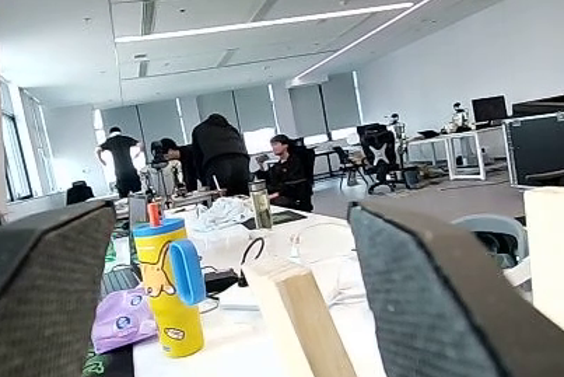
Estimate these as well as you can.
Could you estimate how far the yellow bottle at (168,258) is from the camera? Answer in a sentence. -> From the viewpoint of this photo, the yellow bottle at (168,258) is 63.5 cm away.
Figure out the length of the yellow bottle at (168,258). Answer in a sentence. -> Based on the photo, the length of the yellow bottle at (168,258) is estimated at 20.6 cm.
